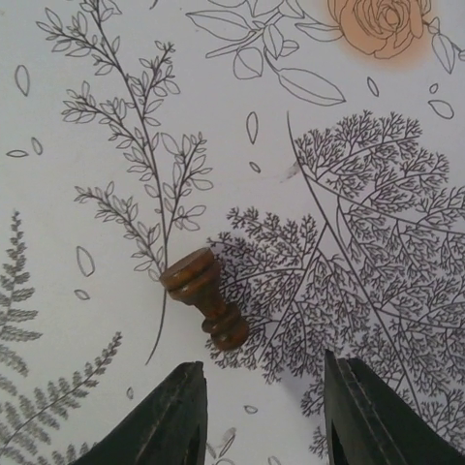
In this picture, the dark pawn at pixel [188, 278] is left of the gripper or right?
Easy: left.
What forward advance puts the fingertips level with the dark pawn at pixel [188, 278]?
Roughly 2.2 cm ahead of the tips.
